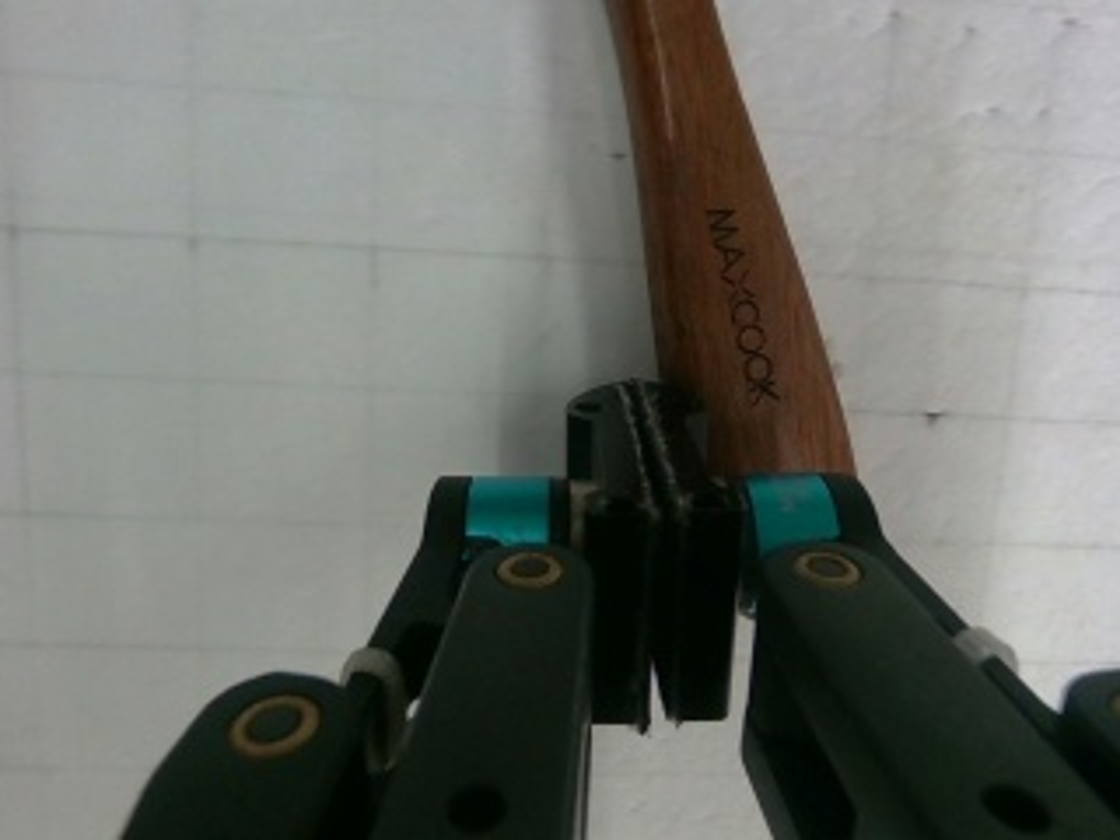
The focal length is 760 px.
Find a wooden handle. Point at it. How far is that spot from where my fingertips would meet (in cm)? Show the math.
Where the fingertips would meet: at (608, 463), depth: about 11.2 cm
Wooden handle: at (743, 355), depth: about 9.0 cm
Ahead = object depth - fingertip depth = 9.0 - 11.2 = -2.2 cm
Right of the fingertips: about 1.4 cm
Down from the fingertips: about -1.4 cm
Total distance = sqrt(ahead^2 + right^2 + down^2) = sqrt((-2.2)^2 + 1.4^2 + (-1.4)^2) = 3.0 cm
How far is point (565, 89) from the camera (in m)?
0.104
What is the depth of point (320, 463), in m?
0.110
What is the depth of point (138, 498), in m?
0.109
